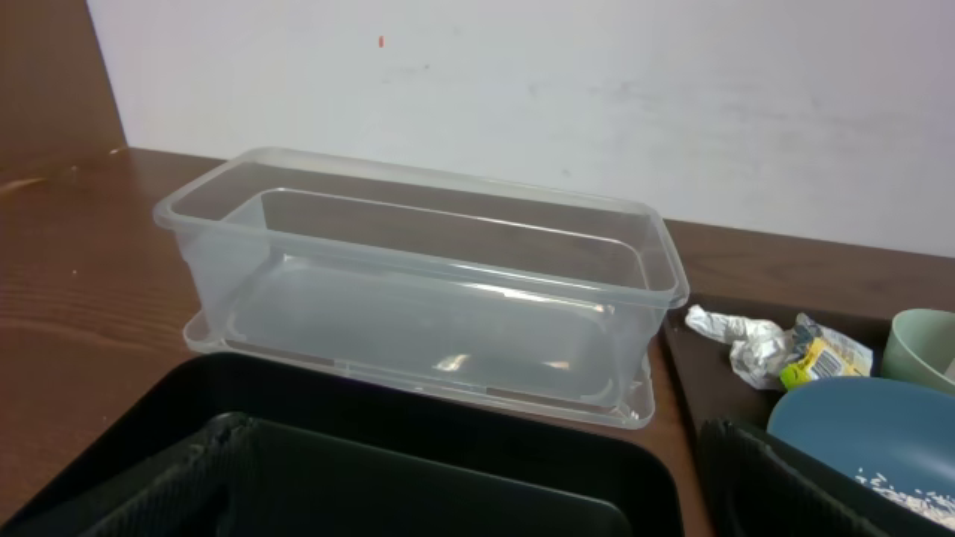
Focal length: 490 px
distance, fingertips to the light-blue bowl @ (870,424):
12.7 inches
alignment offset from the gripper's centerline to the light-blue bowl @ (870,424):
Right by 9.6 inches, down by 5.8 inches
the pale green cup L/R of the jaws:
Right
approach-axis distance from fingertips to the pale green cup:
9.3 inches
